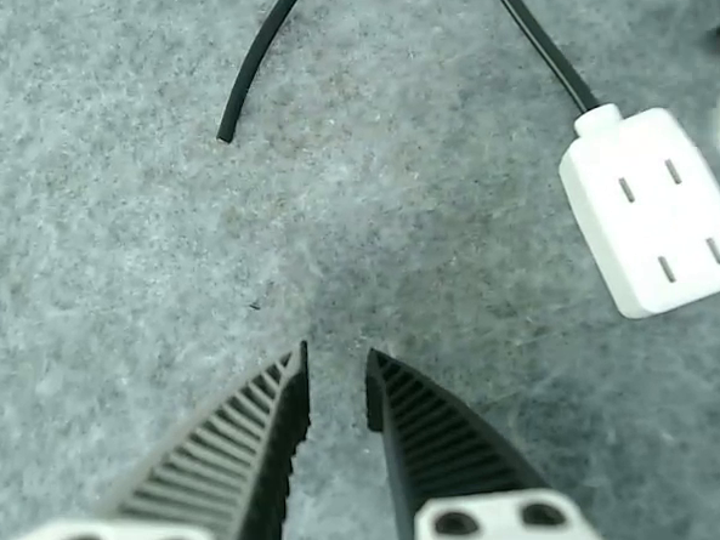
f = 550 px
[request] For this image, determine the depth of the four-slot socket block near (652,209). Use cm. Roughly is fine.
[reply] 12 centimeters or so.
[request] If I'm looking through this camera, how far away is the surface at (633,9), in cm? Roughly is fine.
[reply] The depth is 15 centimeters.
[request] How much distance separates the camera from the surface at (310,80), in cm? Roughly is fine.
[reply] 16 centimeters, roughly.
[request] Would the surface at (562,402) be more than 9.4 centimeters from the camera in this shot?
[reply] yes
